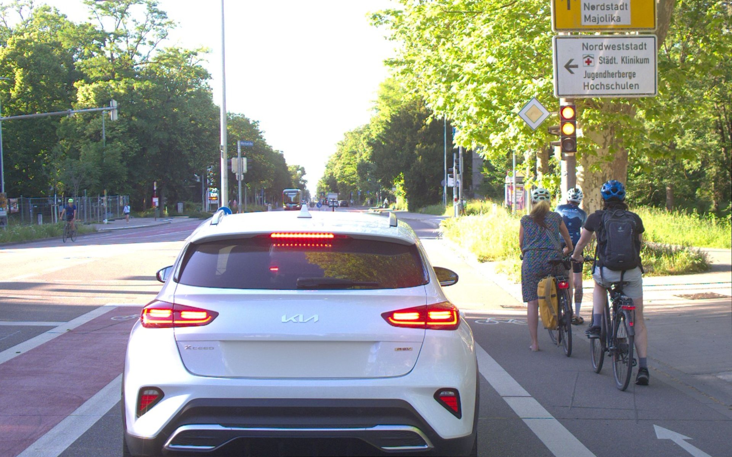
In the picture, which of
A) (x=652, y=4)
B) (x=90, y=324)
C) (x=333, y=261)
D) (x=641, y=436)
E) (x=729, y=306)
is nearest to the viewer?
(x=333, y=261)

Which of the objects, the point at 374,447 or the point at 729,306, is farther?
the point at 729,306

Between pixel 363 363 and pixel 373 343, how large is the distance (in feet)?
0.35

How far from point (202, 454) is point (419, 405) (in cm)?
104

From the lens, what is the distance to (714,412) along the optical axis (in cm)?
996

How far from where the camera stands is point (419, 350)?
620 centimetres

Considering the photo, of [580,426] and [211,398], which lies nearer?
[211,398]

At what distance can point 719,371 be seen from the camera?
1201 cm

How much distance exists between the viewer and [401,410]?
6076mm

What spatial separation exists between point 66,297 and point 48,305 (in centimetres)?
164

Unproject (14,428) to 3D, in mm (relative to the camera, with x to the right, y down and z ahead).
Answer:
(-2410, 1404, 9021)

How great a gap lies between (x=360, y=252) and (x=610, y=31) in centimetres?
1660

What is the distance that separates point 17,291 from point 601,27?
10.7 metres

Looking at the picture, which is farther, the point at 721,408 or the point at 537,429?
the point at 721,408

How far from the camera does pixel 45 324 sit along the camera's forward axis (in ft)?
53.5

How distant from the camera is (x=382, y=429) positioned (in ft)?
20.0

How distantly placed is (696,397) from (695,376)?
3.45 feet

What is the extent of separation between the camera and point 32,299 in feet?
65.9

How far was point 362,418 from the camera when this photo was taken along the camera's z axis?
6.08 m

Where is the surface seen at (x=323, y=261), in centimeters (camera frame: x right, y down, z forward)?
(-20, 19, 645)

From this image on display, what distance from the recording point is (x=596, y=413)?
9.80 metres

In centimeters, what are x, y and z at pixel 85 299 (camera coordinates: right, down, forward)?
(-430, 117, 2019)

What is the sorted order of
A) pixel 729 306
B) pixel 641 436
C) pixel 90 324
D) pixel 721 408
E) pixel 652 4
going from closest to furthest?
pixel 641 436 → pixel 721 408 → pixel 90 324 → pixel 729 306 → pixel 652 4
